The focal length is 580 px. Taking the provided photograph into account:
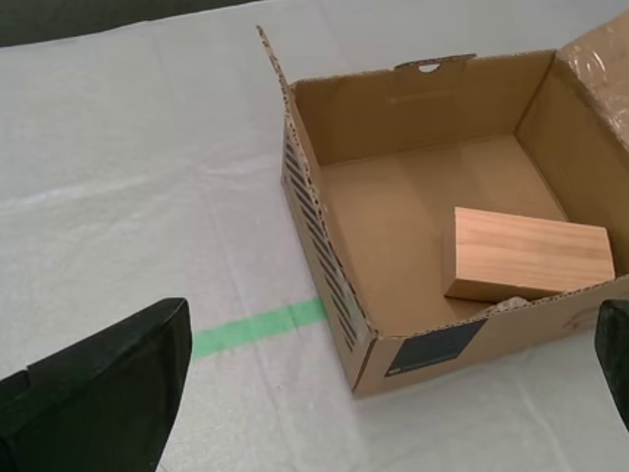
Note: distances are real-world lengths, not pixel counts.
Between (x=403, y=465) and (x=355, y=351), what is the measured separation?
87mm

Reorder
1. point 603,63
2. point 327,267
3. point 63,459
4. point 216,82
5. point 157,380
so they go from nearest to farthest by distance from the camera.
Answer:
point 63,459
point 157,380
point 327,267
point 603,63
point 216,82

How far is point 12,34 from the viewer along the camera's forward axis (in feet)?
2.712

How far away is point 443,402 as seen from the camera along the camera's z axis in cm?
39.6

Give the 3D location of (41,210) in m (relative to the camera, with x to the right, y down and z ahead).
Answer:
(-0.215, -0.020, 0.459)

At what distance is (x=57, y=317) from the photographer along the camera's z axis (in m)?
0.412

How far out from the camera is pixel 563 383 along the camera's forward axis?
16.10 inches

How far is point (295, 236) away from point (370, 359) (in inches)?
6.14

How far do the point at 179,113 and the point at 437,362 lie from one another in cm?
32.0

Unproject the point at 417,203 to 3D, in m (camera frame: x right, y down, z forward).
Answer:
(0.086, -0.027, 0.480)

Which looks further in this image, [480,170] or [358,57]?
[358,57]

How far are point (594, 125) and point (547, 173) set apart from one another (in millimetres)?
77

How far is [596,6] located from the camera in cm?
67.7

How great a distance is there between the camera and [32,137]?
19.64 inches

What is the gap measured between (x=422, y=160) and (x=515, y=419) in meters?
0.229

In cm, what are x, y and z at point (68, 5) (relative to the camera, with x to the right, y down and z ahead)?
(-34.7, -32.5, 81.5)

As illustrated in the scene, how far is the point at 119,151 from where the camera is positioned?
0.497 m

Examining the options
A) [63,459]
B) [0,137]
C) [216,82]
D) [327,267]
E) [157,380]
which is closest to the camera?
[63,459]

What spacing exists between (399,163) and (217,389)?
9.58 inches

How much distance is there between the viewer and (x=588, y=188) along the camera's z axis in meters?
0.451

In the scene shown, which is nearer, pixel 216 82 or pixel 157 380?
pixel 157 380

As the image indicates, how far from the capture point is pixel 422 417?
390mm

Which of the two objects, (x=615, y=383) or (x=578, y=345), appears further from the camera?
(x=578, y=345)
